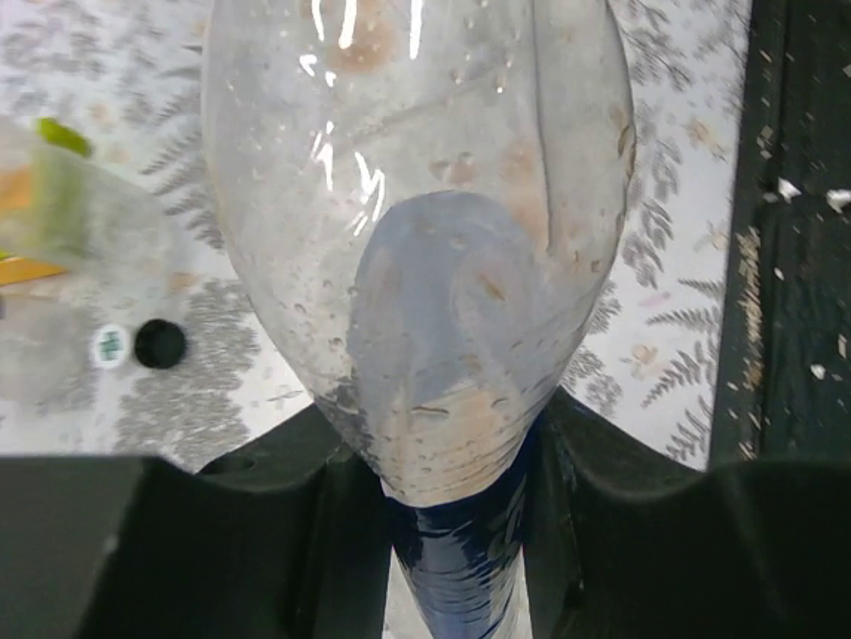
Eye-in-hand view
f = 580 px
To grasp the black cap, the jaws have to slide left.
